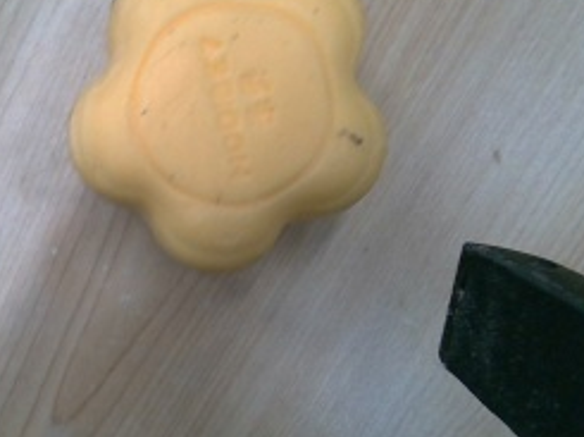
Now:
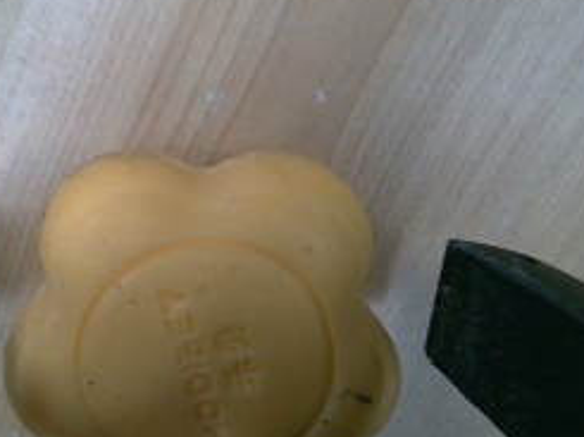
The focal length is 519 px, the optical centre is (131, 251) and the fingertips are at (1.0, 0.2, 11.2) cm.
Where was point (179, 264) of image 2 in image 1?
[219, 18]
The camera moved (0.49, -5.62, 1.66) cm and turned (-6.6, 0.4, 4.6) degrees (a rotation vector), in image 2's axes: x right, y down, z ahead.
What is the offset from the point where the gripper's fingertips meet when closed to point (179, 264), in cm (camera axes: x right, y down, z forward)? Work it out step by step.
Match in image 1: (219, 18)
Lens distortion: small
With the camera's turn undone = (219, 18) rotated by (6.6, -0.4, -4.6) degrees = (198, -65)
Parallax in y = -65 - 264 = -329 px
Pixels from centre = -65 - 251 = -316 px
Depth = (focal length · move down - pixels from centre · move ahead) / parallax = (519 · (-5.62) - (-316) · 1.66) / (-329) = (-2916.78 - (-524.56)) / (-329) = -2392.22 / (-329) = 7.3 cm
Right of the camera = (x - centre x) · depth / focal length = (179 - 131) · 7.3 / 519 = 0.7 cm
Down from the camera = (y - centre y) · depth / focal length = (264 - 251) · 7.3 / 519 = 0.2 cm
From the fingertips = (right, down, depth) - fingertips = (0.7, 0.2, 7.3) - (1.0, 0.2, 11.2) = (-0.3, 0.0, -3.9) cm
Between the fingers? maybe
